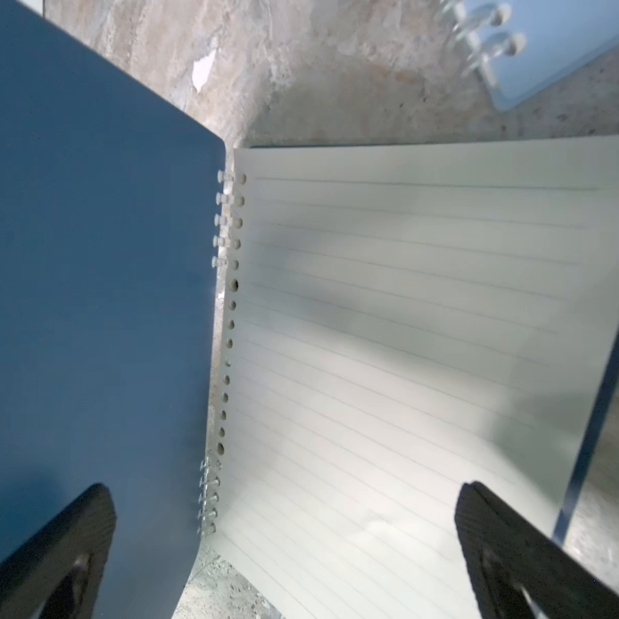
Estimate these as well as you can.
<question>Is the light blue notebook at (528, 42) inside a full-height crop that spans from the image's left edge to the gripper?
[A] no [B] yes</question>
<answer>A</answer>
<question>If I drag the cream notebook at (432, 274) straight away from the light blue notebook at (528, 42), which way does it move in the image, left or right?
[A] right [B] left</question>
<answer>B</answer>
<question>What sign is the cream notebook at (432, 274)'s horizontal offset from centre if rightward counts as positive, positive or negative?
[A] negative [B] positive</question>
<answer>B</answer>
